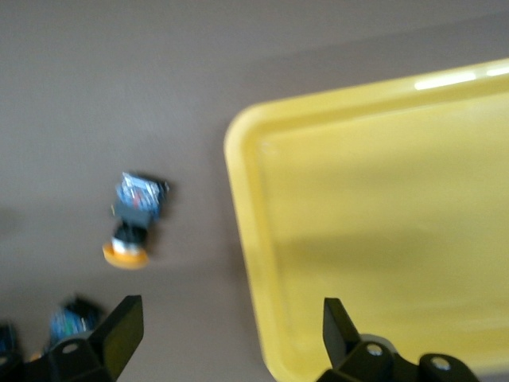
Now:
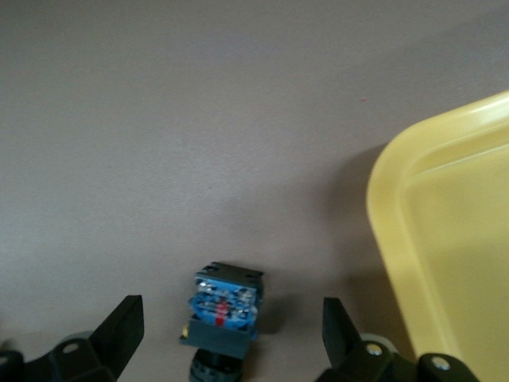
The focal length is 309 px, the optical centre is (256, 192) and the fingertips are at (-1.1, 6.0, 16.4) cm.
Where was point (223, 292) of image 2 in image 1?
[139, 188]
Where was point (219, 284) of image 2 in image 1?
[137, 182]
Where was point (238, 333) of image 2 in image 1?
[146, 214]
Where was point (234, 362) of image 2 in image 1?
[142, 231]
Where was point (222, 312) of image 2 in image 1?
[137, 200]
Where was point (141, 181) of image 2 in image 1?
[94, 113]
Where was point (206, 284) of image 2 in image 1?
[128, 181]
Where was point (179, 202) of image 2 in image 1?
[118, 129]
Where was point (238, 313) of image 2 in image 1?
[147, 202]
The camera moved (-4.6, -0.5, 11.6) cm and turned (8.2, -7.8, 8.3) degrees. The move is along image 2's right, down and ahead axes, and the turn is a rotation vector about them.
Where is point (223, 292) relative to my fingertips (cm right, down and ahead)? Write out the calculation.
Same point in image 1: (139, 188)
Lens distortion: small
Corrected for the turn = (139, 188) rotated by (-8.2, 7.8, -8.3) degrees = (188, 245)
Disparity in y = 245 - 292 = -47 px
Pixels from centre = 245 - 192 = 53 px
Depth = (focal length · move down - pixels from centre · move ahead) / disparity = (309 · (-0.5) - 53 · 11.6) / (-47) = (-154.5 - 614.8) / (-47) = -769.3 / (-47) = 16.4 cm
Right of the camera = (x - centre x) · depth / focal length = (223 - 256) · 16.4 / 309 = -1.8 cm
Down from the camera = (y - centre y) · depth / focal length = (292 - 192) · 16.4 / 309 = 5.3 cm
From the fingertips = (right, down, depth) - fingertips = (-1.8, 5.3, 16.4) - (-1.1, 6.0, 16.4) = (-0.7, -0.7, 0.0) cm
Between the fingers? yes
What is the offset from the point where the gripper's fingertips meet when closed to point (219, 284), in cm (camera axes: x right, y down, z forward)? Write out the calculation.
Same point in image 1: (137, 182)
Lens distortion: small
Corrected for the turn = (137, 182) rotated by (-8.2, 7.8, -8.3) degrees = (185, 240)
Disparity in y = 240 - 284 = -44 px
Pixels from centre = 240 - 192 = 48 px
Depth = (focal length · move down - pixels from centre · move ahead) / disparity = (309 · (-0.5) - 48 · 11.6) / (-44) = (-154.5 - 556.8) / (-44) = -711.3 / (-44) = 16.2 cm
Right of the camera = (x - centre x) · depth / focal length = (219 - 256) · 16.2 / 309 = -1.9 cm
Down from the camera = (y - centre y) · depth / focal length = (284 - 192) · 16.2 / 309 = 4.8 cm
From the fingertips = (right, down, depth) - fingertips = (-1.9, 4.8, 16.2) - (-1.1, 6.0, 16.4) = (-0.8, -1.2, -0.2) cm
Between the fingers? maybe
